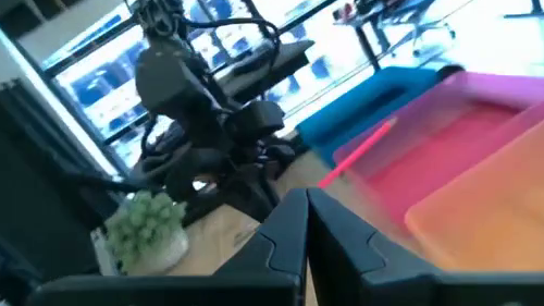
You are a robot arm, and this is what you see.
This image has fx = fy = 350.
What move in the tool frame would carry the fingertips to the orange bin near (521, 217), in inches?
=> Right: 9.5 inches, down: 5.7 inches, forward: 8.5 inches
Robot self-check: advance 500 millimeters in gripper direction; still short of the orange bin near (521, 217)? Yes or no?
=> No
